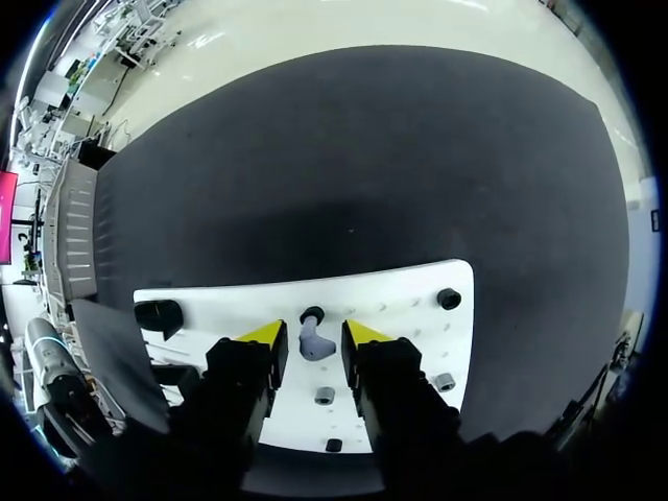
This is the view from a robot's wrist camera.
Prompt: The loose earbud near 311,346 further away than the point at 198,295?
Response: no

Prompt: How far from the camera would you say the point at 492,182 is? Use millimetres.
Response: 112 millimetres

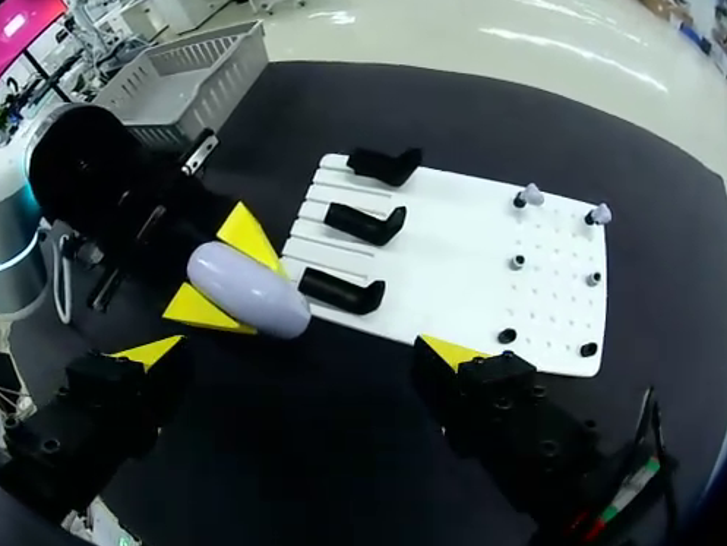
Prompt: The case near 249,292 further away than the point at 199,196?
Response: no

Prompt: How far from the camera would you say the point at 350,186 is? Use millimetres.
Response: 281 millimetres

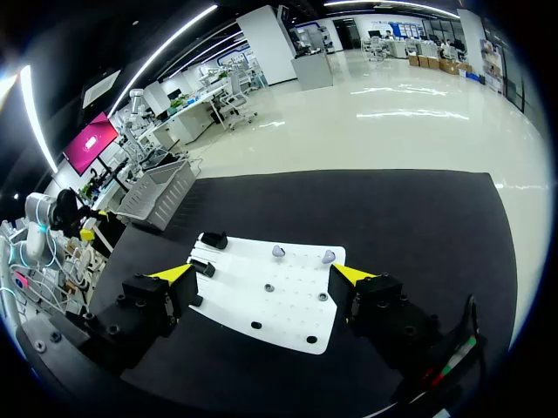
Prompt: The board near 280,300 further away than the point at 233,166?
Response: no

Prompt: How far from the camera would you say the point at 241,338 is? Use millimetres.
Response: 215 millimetres

